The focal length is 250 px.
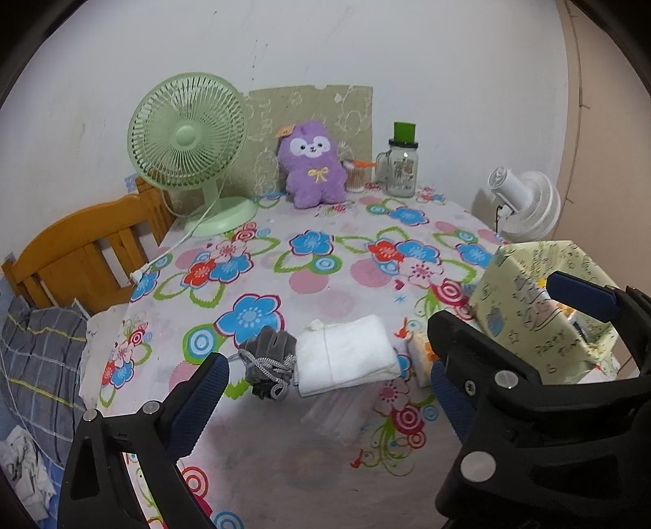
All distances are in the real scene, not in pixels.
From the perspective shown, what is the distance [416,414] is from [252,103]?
2.198 ft

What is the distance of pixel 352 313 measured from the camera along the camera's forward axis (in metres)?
0.293

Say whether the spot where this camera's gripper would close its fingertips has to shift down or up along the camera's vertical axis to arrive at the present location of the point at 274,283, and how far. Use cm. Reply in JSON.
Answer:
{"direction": "up", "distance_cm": 3.6}

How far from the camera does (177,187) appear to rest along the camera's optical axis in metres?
0.366

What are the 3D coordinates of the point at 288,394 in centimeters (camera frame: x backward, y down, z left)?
(-21.7, 10.2, 3.7)

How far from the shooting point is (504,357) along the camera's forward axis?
5.9 cm

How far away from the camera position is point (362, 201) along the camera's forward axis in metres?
0.556

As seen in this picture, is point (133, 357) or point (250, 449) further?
point (133, 357)

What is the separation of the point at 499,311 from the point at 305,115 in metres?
0.593

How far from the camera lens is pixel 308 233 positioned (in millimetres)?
442

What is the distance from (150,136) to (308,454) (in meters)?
0.484

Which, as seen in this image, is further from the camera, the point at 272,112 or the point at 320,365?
the point at 272,112

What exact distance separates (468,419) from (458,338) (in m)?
0.029

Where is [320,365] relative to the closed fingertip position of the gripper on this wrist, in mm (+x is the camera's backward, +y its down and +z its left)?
(-75, 34, 7)

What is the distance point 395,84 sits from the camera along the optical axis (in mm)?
500

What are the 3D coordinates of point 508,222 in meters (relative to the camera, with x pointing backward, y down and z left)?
(-0.690, -0.216, -0.628)

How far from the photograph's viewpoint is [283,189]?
0.633 metres

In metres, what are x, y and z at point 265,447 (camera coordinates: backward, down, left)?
(-0.176, 0.138, 0.053)

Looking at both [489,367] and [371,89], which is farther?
[371,89]

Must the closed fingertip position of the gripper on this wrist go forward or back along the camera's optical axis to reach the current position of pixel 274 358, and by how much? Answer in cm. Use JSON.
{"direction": "forward", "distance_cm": 7.4}

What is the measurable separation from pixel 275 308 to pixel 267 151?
1.495 ft

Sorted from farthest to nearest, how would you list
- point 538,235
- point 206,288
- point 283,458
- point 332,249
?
point 538,235
point 332,249
point 206,288
point 283,458

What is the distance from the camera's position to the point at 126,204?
471 mm

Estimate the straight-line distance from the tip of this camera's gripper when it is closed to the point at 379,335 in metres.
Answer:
0.098

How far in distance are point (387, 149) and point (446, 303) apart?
1.726 feet

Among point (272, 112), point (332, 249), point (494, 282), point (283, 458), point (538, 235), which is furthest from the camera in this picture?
point (538, 235)

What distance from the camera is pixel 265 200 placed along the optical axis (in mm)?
589
